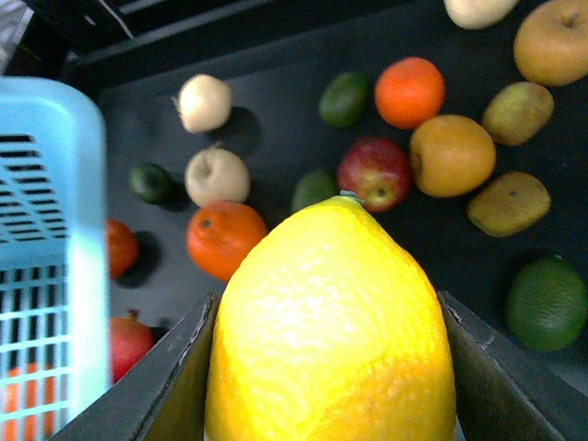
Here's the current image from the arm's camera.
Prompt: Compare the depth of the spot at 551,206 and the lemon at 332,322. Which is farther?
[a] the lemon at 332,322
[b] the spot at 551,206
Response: b

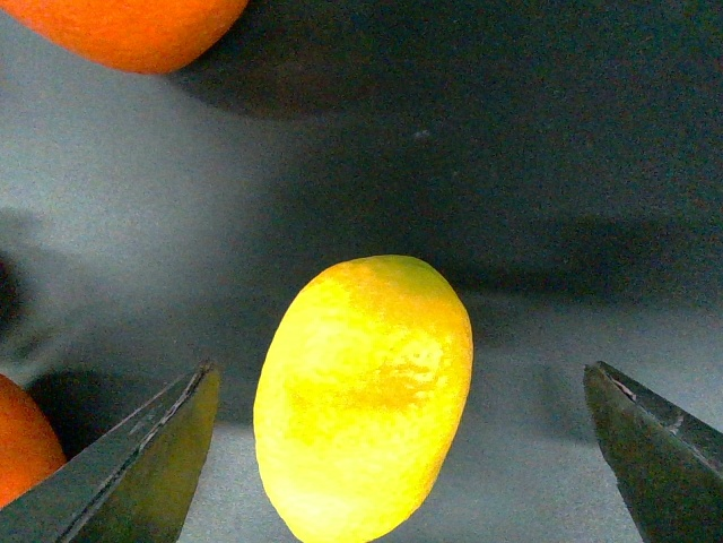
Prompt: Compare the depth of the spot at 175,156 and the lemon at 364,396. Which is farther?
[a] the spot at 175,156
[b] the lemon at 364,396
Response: a

